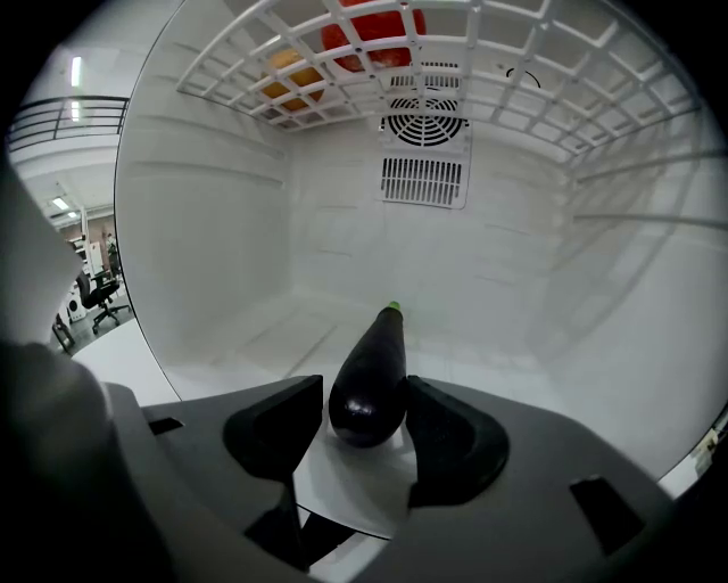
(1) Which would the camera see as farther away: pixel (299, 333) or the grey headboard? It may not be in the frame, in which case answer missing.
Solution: missing
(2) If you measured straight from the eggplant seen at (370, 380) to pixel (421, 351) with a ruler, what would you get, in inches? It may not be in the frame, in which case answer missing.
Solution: approximately 4.9 in
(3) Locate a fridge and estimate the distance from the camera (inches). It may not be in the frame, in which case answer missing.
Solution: (229, 229), 5.8 in
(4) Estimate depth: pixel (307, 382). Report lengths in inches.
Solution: approximately 3.4 in
